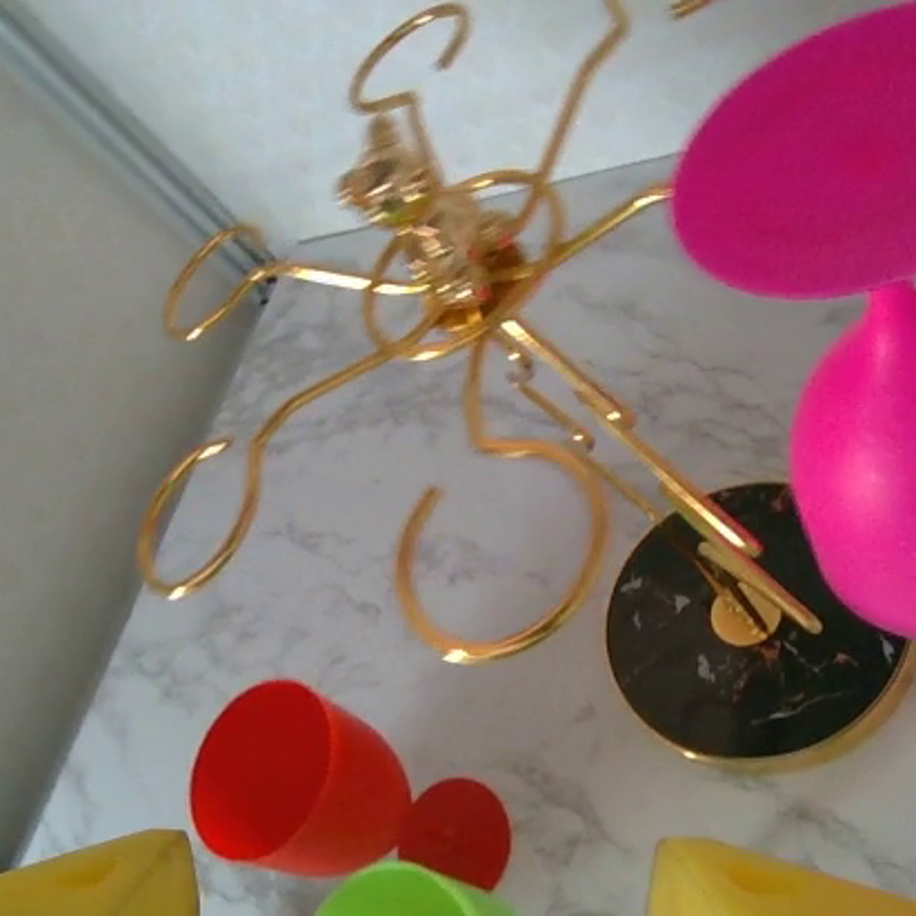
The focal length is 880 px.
Operator: L/R offset to the red plastic goblet at pixel (290, 777) from the tips? Give it in cm. No need to be exact.
Robot: left: 7 cm
